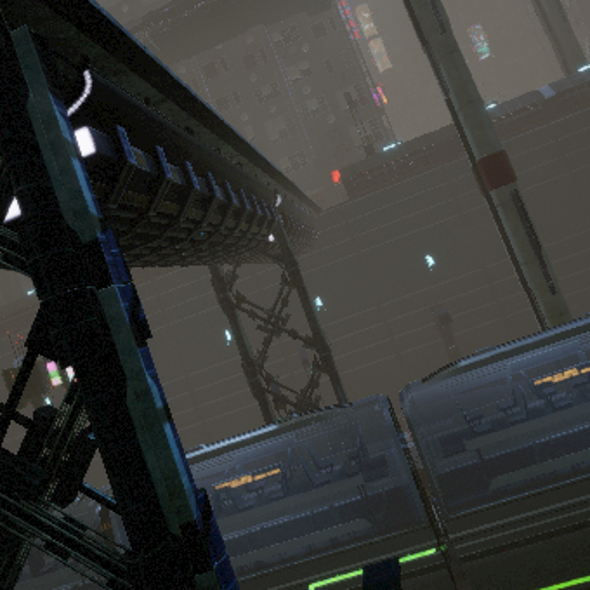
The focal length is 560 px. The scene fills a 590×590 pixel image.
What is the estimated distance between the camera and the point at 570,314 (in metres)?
17.6

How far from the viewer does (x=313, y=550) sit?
16357mm

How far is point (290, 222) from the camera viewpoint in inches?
845

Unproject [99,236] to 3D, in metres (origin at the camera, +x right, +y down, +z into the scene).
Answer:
(-2.05, -0.63, 5.74)

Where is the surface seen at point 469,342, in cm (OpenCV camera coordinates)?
(939, 244, 3071)

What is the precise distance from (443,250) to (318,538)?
65.2 ft

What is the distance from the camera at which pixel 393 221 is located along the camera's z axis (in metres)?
30.9

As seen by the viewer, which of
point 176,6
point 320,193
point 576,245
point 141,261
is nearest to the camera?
point 141,261

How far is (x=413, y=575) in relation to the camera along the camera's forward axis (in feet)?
46.1

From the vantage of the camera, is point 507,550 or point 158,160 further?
point 507,550

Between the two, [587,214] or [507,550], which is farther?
[587,214]

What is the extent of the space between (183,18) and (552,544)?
107 feet

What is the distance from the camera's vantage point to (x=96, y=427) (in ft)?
16.3

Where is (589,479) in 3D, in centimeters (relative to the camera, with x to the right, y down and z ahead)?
(667, 413, 1331)

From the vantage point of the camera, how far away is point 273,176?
17878 millimetres

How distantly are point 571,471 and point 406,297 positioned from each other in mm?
16339

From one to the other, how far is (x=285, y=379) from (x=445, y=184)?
14103 mm

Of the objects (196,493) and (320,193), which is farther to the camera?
(320,193)

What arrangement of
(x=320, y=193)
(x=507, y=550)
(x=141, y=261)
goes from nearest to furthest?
(x=141, y=261), (x=507, y=550), (x=320, y=193)

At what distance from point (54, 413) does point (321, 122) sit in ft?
124

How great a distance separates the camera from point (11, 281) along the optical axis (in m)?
38.3

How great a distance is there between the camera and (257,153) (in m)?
14.5

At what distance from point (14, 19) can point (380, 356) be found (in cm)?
2768
